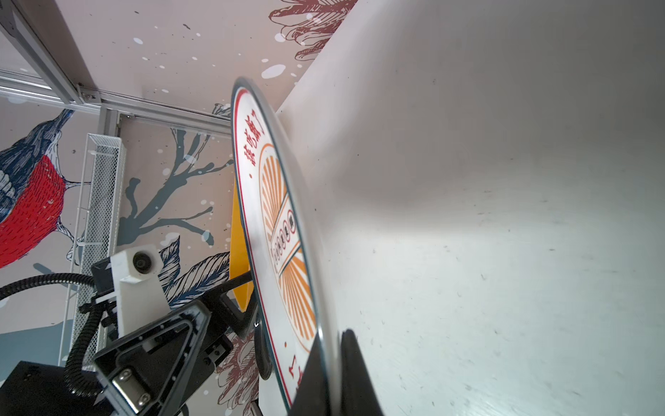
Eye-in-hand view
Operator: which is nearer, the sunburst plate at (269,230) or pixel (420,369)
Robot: The sunburst plate at (269,230)
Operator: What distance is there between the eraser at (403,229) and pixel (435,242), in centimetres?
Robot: Not found
